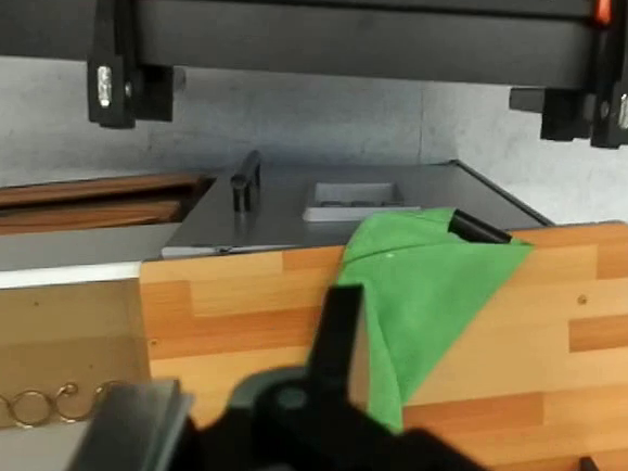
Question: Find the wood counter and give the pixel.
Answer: (524, 360)

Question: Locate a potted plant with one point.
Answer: not in view

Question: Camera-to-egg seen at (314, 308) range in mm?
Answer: not in this picture

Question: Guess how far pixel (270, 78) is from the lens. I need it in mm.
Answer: 1122 mm

